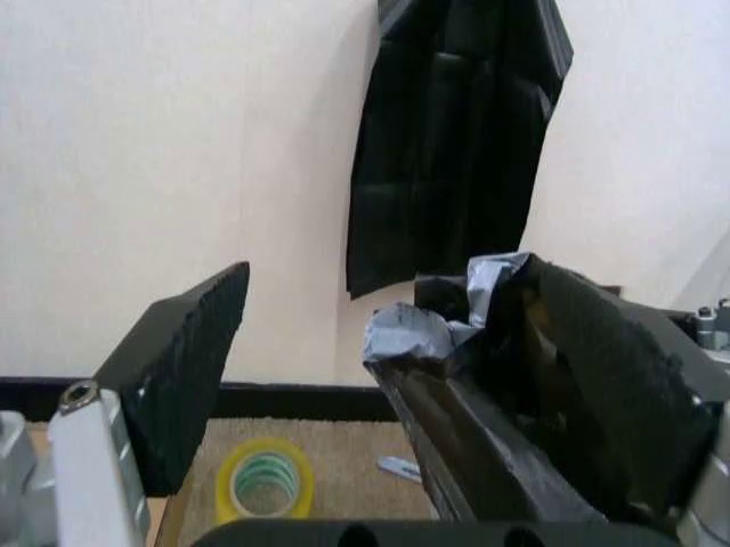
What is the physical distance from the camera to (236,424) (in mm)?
589

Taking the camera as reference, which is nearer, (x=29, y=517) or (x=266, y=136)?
(x=29, y=517)

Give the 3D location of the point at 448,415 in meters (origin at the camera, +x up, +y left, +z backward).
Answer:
(-0.077, -0.063, -0.272)

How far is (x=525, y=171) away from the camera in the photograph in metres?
0.443

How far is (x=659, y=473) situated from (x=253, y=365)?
21.90 inches

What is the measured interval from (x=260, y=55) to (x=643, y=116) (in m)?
0.567

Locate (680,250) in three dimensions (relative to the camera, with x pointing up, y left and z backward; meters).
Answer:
(0.034, -0.576, -0.668)

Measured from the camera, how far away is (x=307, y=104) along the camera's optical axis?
0.469 metres

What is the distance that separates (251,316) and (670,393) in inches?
20.74

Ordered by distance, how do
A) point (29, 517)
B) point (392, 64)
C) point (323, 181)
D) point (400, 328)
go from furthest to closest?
point (323, 181)
point (392, 64)
point (400, 328)
point (29, 517)

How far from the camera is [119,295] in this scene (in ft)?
1.644

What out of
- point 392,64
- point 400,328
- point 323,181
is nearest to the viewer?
point 400,328

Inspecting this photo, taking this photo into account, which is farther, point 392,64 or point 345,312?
point 345,312

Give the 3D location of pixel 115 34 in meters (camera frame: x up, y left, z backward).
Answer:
(0.199, 0.274, -0.407)

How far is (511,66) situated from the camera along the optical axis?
0.447 metres

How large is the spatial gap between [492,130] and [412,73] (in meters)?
0.123

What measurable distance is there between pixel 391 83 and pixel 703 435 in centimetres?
40.4

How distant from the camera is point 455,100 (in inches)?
18.50

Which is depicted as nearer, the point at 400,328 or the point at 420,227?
the point at 400,328

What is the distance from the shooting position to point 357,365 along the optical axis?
2.025 feet

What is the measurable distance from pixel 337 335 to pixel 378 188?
0.207m

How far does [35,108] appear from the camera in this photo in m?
0.415

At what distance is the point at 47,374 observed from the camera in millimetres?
518
